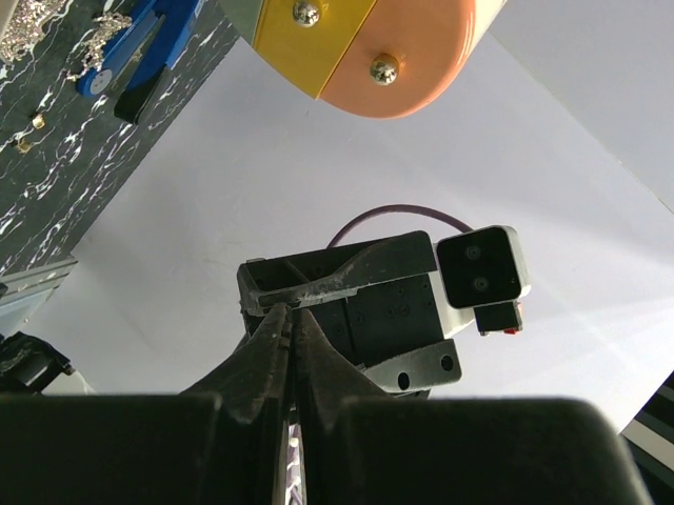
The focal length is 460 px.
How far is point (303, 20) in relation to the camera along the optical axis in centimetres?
34.7

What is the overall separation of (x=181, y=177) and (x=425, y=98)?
0.50m

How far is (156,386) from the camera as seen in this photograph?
0.79 m

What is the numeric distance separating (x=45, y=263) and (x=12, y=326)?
0.16 metres

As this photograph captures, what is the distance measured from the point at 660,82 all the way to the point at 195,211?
712 millimetres

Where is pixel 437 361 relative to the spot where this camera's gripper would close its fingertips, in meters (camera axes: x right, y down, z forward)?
(0.065, 0.035, 0.082)

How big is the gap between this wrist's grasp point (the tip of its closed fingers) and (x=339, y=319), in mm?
81

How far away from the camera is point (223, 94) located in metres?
0.73

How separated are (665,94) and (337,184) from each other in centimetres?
48.2

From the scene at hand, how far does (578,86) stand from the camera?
0.76m

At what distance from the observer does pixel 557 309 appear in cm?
85.0

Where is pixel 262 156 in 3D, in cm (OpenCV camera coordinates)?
(-12.5, -16.1, 75.7)

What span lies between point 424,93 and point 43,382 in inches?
19.08

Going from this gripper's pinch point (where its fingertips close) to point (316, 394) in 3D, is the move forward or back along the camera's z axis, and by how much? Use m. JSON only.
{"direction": "back", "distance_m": 0.075}

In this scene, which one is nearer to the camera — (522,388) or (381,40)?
(381,40)

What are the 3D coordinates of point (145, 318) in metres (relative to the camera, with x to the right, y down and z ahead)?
(-0.336, 0.115, 0.772)

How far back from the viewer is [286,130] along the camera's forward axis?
29.80 inches

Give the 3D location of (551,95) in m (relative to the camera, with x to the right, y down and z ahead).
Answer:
(0.361, -0.267, 0.802)

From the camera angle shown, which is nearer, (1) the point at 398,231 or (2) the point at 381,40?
(2) the point at 381,40

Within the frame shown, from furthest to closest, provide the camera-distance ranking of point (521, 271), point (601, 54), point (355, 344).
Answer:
point (601, 54) > point (521, 271) > point (355, 344)

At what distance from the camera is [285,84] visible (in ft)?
2.45

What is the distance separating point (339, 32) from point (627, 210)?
2.306ft

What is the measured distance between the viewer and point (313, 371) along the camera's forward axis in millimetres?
86

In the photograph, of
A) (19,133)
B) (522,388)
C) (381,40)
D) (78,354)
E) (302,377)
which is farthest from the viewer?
(522,388)

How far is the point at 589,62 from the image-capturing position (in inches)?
27.87

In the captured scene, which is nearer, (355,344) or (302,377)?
(302,377)

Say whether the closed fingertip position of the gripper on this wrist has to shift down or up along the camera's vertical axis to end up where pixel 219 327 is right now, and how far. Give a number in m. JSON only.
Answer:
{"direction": "down", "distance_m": 0.114}
